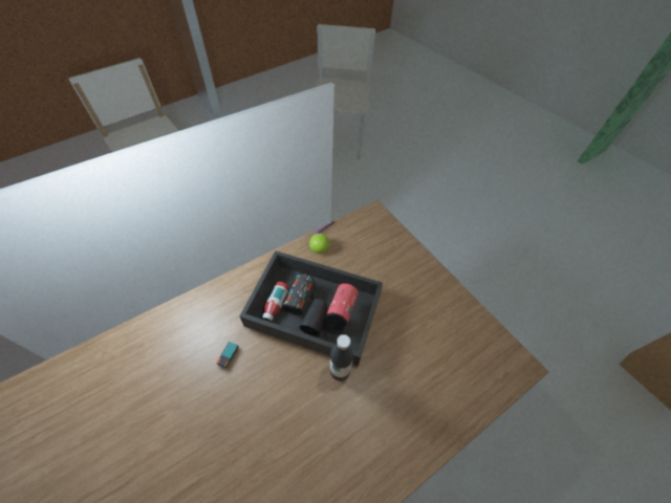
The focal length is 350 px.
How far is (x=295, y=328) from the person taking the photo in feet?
3.678

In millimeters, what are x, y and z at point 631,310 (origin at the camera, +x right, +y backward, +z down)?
(1852, -2218, 370)

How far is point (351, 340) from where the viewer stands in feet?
3.621

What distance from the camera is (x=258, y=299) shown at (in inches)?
45.06

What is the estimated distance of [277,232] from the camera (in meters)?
1.828

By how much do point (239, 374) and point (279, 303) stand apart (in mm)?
238

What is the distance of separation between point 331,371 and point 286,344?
0.175 meters

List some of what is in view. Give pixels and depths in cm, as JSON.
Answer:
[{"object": "box", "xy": [228, 354], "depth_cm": 104.7}, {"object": "bottle", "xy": [276, 301], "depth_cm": 112.5}, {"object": "cup", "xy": [315, 319], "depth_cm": 107.1}, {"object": "can", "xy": [299, 294], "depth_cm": 111.6}]

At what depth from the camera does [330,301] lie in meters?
1.181

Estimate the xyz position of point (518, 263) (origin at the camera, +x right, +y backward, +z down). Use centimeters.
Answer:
(124.1, -240.7, 8.2)

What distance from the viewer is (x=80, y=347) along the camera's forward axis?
42.12 inches

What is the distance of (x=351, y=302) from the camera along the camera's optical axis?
106.2cm

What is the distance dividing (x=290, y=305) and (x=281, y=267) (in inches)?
7.85

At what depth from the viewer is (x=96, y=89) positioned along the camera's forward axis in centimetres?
216.0

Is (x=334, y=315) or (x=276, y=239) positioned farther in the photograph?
(x=276, y=239)

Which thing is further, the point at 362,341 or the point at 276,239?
the point at 276,239

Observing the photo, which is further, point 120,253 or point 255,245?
point 255,245

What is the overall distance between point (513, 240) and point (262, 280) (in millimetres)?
2048
